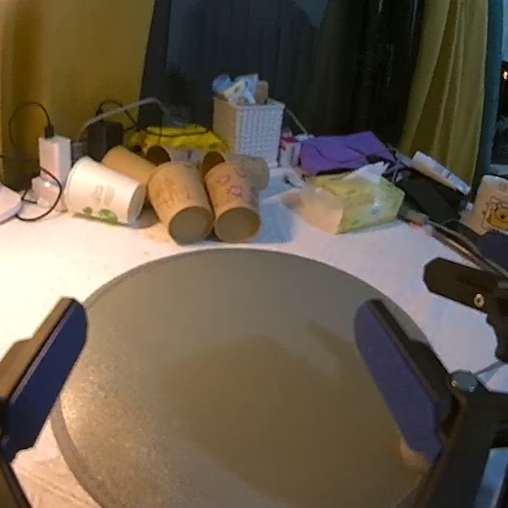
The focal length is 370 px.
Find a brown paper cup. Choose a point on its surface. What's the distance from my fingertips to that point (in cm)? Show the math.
Where the fingertips would meet: pixel (216, 302), depth ~ 13.1 cm
Brown paper cup: pixel (231, 192), depth ~ 41.9 cm
Ahead = object depth - fingertip depth = 41.9 - 13.1 = 28.8 cm
Right of the fingertips ~ 1.6 cm
Down from the fingertips ~ -5.0 cm
Total distance = sqrt(ahead**2 + right**2 + down**2) = sqrt(28.8**2 + 1.6**2 + (-5.0)**2) = 29.3 cm
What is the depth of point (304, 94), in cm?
107.1
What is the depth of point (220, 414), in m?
0.215
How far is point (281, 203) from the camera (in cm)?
53.1
